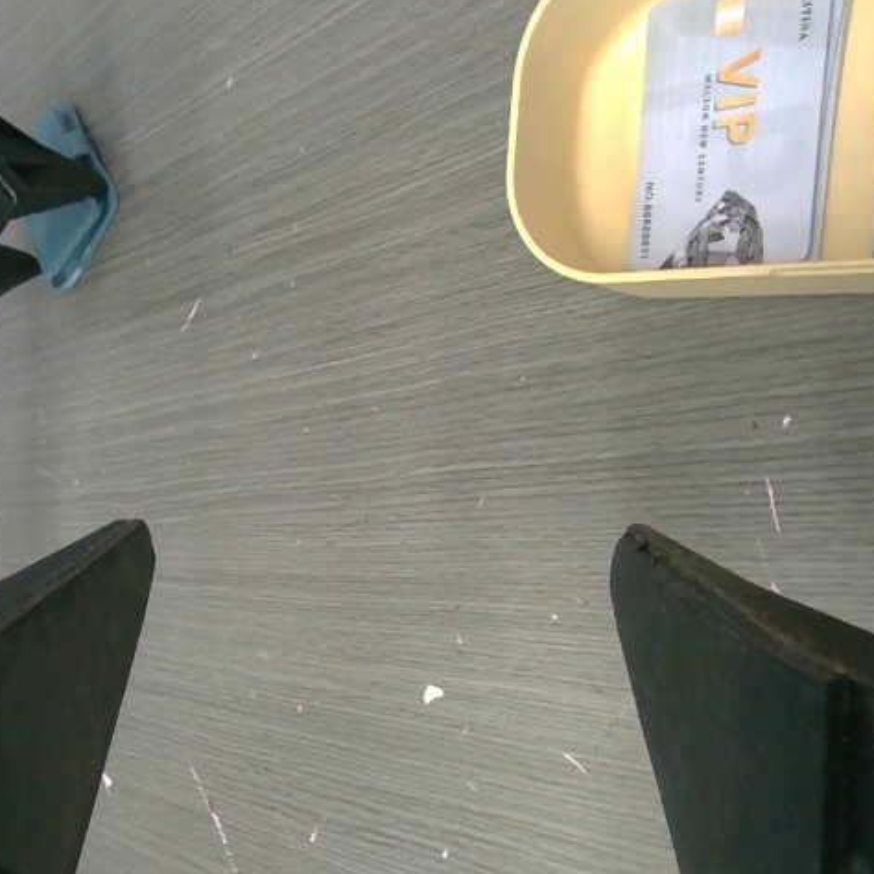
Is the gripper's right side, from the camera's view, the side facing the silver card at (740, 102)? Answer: yes
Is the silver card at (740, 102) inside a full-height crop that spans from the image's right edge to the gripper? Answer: yes
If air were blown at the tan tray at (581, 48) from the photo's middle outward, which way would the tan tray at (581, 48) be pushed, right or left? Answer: right
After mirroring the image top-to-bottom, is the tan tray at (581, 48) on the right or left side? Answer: right
